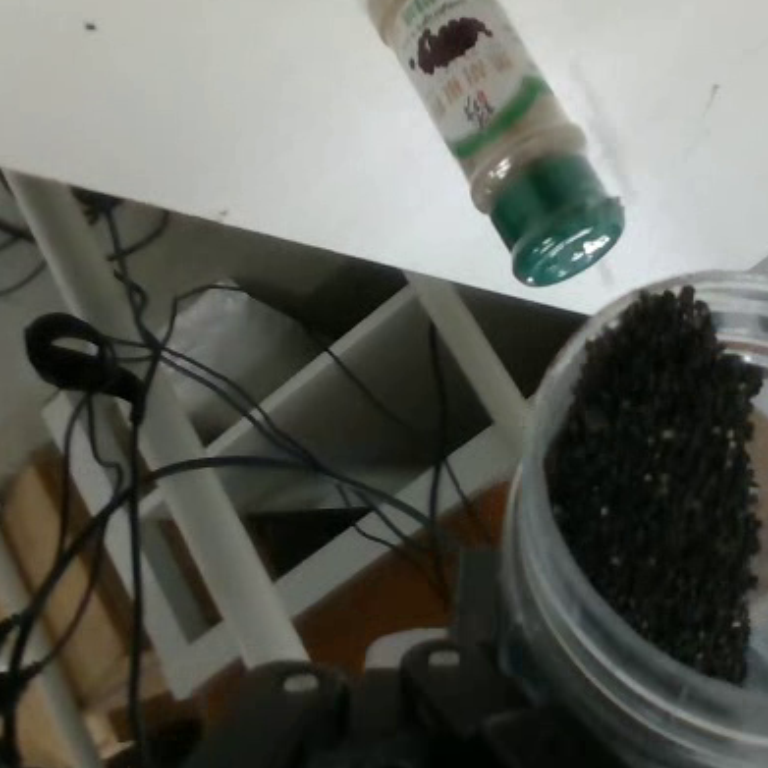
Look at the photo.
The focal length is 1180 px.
**Question:** is the green cap over 5 cm wide
**Answer:** Nope.

**Question:** How far off is the jar located at column 501, row 122 from whoever took this picture?
**Answer:** 34.0 cm.

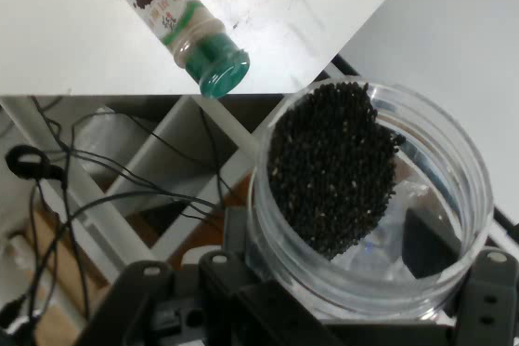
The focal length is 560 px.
**Question:** How far off is the jar located at column 194, row 36 from whoever took this picture?
**Answer:** 33.3 cm.

